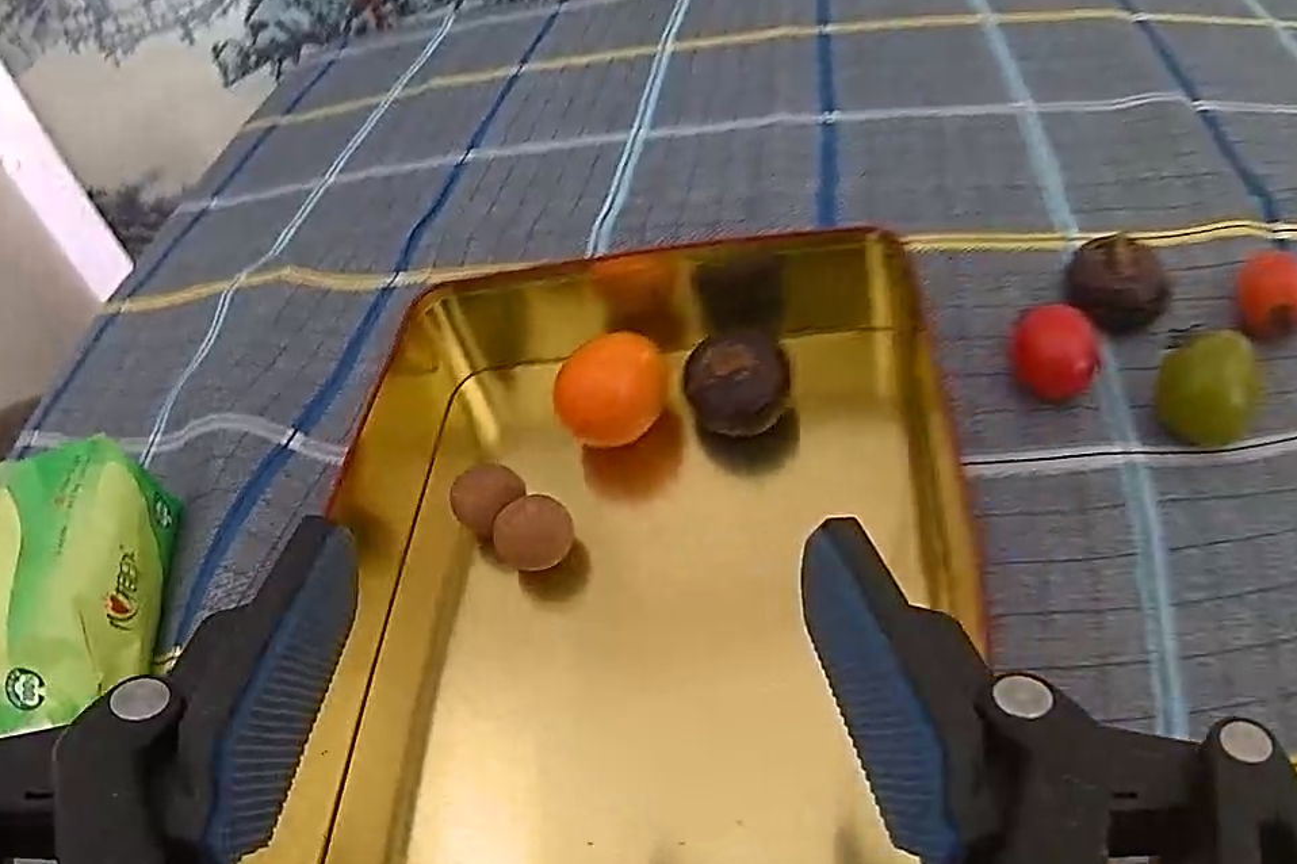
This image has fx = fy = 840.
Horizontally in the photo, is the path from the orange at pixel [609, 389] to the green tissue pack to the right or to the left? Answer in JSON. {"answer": "left"}
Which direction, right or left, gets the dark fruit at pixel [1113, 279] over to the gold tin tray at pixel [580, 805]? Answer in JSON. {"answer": "left"}
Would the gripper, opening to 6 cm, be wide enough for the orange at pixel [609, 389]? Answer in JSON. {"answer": true}
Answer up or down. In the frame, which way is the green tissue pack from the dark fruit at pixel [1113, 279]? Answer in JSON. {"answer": "down"}
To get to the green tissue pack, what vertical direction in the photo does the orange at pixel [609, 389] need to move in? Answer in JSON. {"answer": "down"}
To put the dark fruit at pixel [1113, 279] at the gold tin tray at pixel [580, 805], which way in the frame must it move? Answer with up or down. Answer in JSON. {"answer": "down"}
